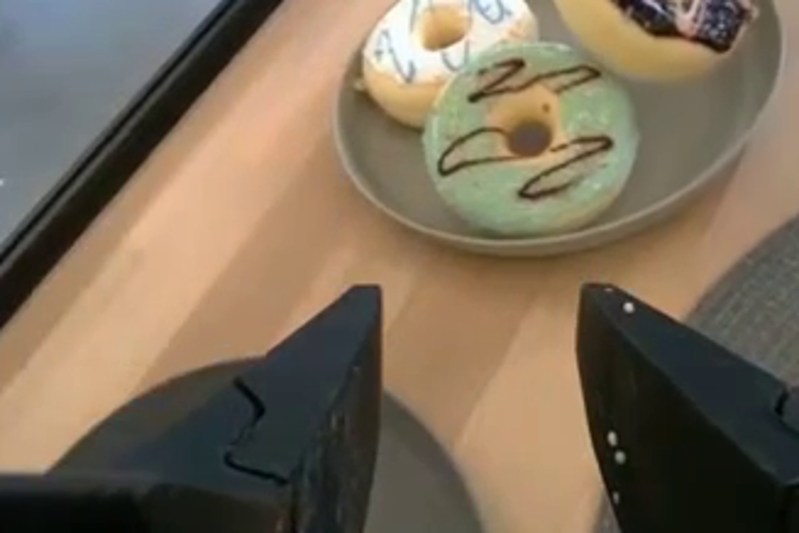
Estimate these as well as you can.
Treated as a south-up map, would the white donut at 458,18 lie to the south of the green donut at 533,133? yes
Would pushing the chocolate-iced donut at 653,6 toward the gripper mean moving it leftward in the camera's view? yes
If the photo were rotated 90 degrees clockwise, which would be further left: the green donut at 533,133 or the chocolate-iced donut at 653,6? the green donut
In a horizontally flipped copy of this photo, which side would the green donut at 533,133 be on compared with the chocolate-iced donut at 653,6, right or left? right
